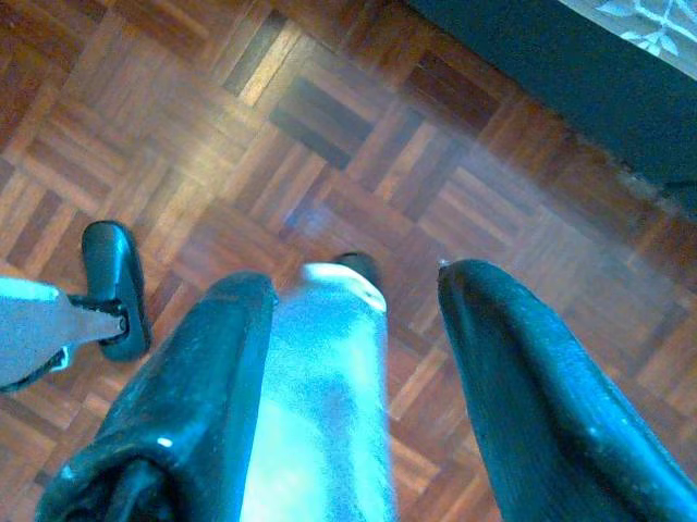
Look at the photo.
How far away does the spot at pixel (506, 239) sit from the point where this was shot, in m? Answer: approximately 0.631 metres
the depth at the spot at pixel (224, 216), in m? Answer: approximately 0.627 metres
Find the distance between the spot at pixel (469, 216) and the camera. Use m. Answer: approximately 0.629 metres
Next: the spot at pixel (34, 449) or the spot at pixel (111, 24), which is closer to the camera? Answer: the spot at pixel (111, 24)
How far does the spot at pixel (655, 298) lie from the point of view of this shot, in m? Answer: approximately 0.639 metres
